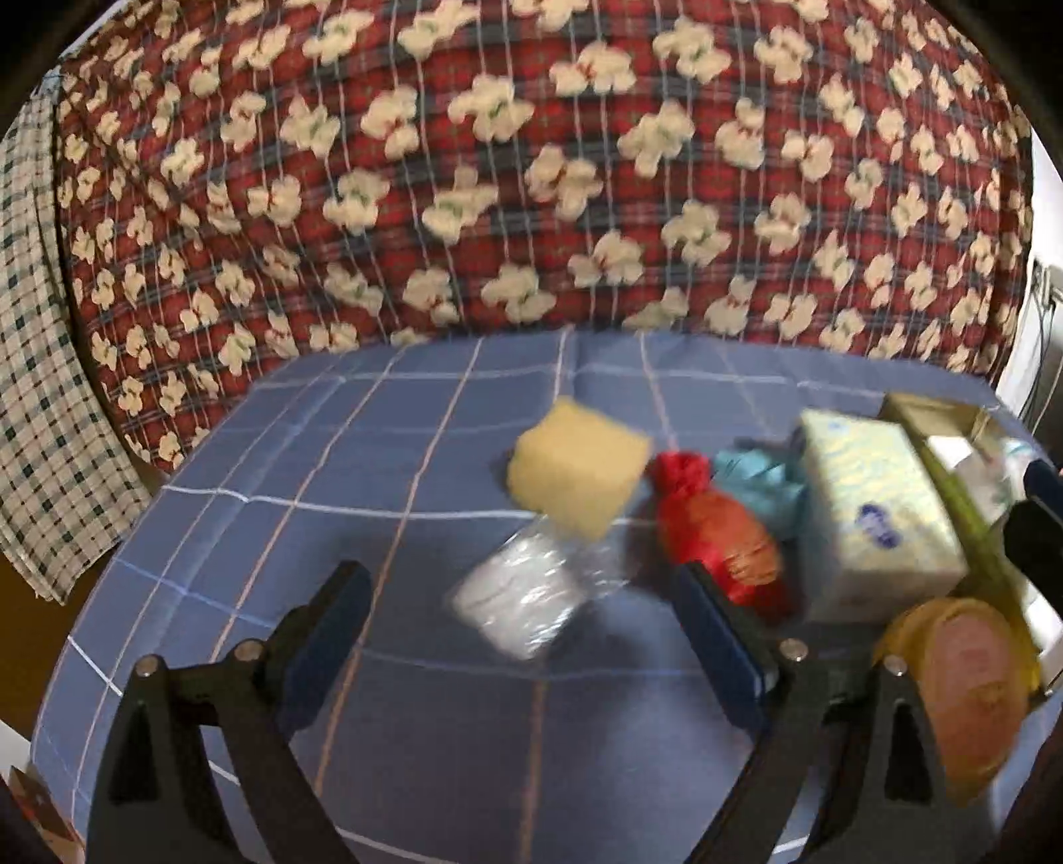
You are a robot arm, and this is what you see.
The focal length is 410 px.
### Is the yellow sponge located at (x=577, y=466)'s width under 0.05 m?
No.

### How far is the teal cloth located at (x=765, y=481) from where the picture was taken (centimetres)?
Somewhere near 21.0 cm.

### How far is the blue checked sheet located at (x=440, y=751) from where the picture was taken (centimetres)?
It's 13.3 cm away.

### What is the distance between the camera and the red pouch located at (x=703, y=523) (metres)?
It's roughly 0.166 m from the lens.

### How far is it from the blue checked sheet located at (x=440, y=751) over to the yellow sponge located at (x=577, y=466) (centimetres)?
The distance is about 15.0 cm.

